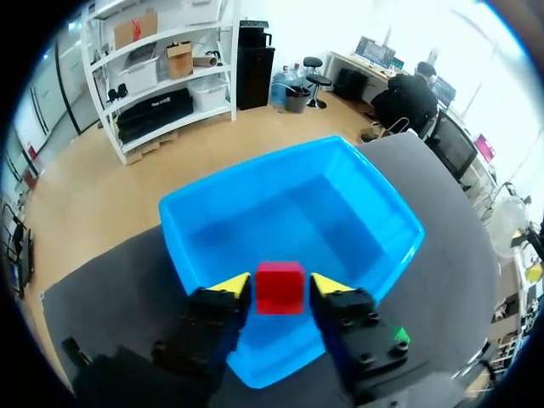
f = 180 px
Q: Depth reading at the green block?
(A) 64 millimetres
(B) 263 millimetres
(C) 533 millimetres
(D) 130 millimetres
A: (D) 130 millimetres
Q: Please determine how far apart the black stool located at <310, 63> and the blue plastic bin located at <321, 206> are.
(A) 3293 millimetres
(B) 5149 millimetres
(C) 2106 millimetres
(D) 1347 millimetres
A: (C) 2106 millimetres
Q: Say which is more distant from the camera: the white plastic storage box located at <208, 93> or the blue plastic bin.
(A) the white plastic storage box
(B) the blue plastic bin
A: (A) the white plastic storage box
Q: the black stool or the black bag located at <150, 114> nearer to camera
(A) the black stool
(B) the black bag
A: (B) the black bag
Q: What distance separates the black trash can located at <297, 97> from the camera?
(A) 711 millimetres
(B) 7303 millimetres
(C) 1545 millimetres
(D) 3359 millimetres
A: (C) 1545 millimetres
